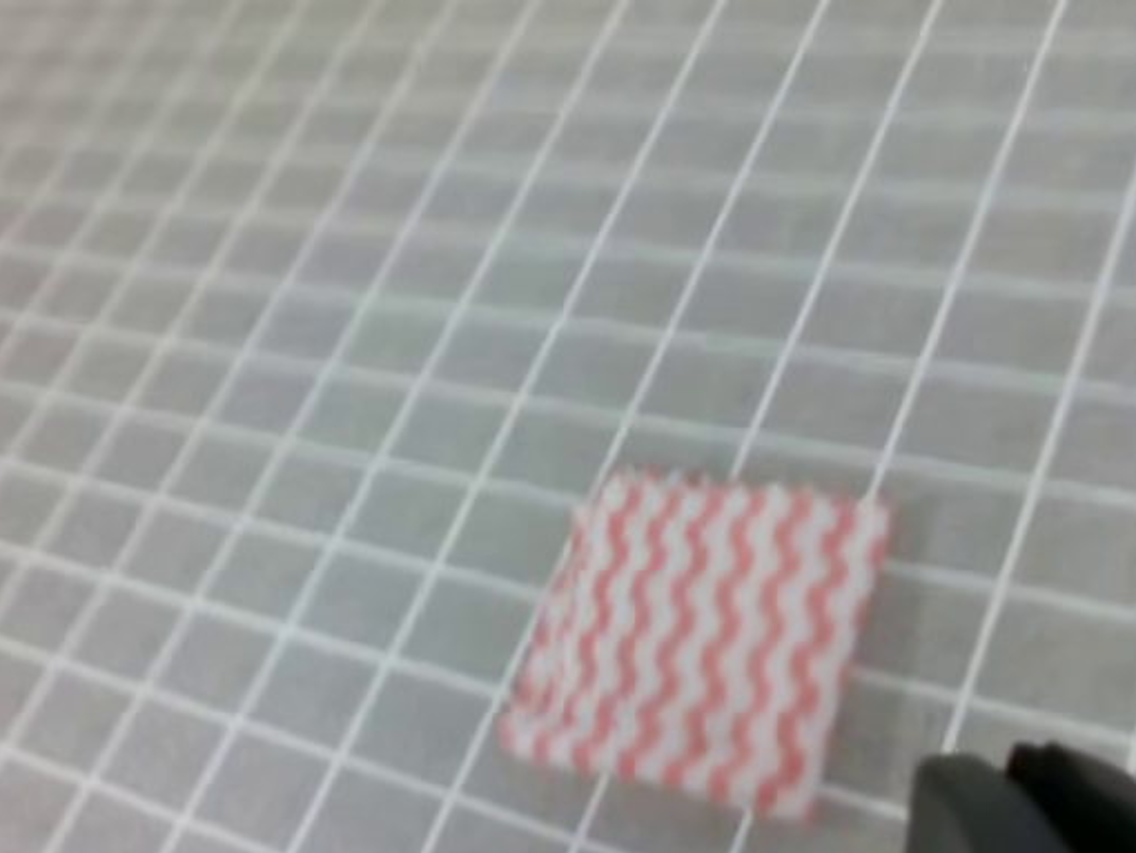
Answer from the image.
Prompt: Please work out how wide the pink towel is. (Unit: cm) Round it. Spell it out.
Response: eleven centimetres

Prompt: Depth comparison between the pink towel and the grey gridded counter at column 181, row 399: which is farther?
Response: the grey gridded counter

